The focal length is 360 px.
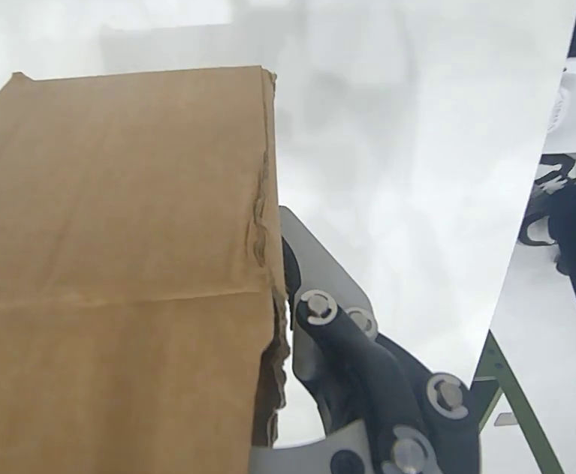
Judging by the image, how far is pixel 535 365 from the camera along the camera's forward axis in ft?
4.537

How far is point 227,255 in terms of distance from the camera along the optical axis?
0.206ft

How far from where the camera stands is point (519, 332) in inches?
49.25

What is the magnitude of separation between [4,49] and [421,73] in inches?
7.71

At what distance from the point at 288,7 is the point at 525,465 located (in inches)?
99.82

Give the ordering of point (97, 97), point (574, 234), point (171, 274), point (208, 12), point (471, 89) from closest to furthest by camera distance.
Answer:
point (171, 274) < point (97, 97) < point (208, 12) < point (471, 89) < point (574, 234)

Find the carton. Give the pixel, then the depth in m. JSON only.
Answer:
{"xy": [55, 289], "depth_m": 0.059}

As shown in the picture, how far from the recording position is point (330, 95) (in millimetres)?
173

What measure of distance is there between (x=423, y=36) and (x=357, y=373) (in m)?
0.155

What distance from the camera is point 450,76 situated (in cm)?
17.2

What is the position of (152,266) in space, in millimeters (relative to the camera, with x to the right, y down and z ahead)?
(-23, 5, 61)

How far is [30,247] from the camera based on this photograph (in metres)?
0.063

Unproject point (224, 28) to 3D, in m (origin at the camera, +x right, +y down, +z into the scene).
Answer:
(-0.028, -0.092, 0.152)

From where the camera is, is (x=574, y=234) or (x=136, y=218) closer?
(x=136, y=218)

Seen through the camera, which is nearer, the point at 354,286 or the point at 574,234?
the point at 354,286

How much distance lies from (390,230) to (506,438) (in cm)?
204.7

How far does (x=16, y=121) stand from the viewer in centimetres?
8.6

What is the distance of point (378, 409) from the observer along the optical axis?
0.066 metres
